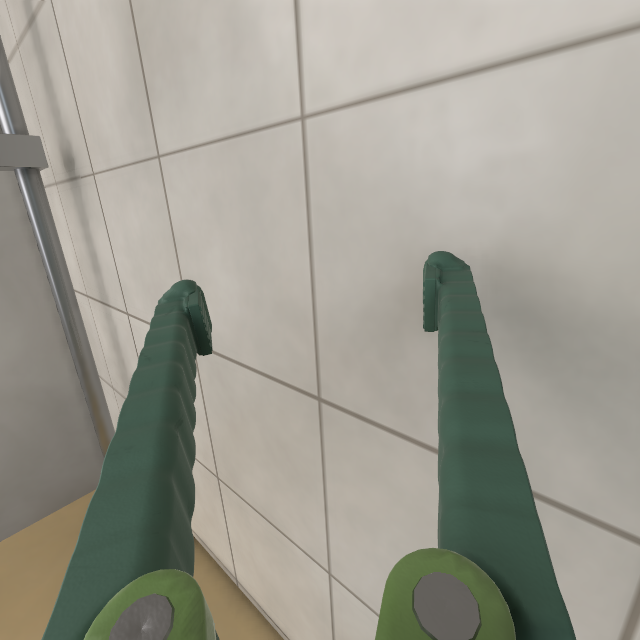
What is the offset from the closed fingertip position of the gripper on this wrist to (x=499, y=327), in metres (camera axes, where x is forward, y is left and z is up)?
(0.023, -0.136, -0.023)

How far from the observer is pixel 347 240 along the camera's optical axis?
32.7cm

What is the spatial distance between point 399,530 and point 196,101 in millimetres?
555

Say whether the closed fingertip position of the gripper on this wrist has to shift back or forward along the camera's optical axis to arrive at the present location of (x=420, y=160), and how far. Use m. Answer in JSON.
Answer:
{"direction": "forward", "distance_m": 0.028}

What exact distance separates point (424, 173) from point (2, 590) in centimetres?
127.1

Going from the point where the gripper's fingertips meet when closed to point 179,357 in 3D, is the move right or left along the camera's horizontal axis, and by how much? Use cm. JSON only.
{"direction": "left", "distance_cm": 5.5}

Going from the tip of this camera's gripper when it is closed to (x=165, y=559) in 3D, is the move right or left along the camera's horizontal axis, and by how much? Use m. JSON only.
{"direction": "left", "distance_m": 0.027}

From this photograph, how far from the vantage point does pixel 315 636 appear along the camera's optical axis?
61.0 centimetres

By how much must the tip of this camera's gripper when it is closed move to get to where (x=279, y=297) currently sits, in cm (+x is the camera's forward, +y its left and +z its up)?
(18.5, 4.5, 1.0)

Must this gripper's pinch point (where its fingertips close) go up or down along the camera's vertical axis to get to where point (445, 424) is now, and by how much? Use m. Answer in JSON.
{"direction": "down", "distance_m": 0.045}

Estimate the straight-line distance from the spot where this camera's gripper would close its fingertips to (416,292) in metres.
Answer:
0.105

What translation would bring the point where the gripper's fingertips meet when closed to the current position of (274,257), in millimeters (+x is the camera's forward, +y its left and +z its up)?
(171, 49, 55)

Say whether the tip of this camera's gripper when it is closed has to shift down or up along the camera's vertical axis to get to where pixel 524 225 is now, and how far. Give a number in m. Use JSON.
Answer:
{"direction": "up", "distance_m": 0.045}

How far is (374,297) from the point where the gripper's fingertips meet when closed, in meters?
0.106

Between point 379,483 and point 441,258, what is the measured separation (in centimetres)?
28.7

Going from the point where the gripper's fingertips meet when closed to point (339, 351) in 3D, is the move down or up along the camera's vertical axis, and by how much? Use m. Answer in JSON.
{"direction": "down", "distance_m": 0.051}

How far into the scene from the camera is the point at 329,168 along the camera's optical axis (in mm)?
318

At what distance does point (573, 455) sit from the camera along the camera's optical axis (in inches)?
9.70

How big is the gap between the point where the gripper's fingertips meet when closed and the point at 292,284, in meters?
0.167

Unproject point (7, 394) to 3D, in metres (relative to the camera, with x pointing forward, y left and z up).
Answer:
(1.221, 1.098, -0.262)
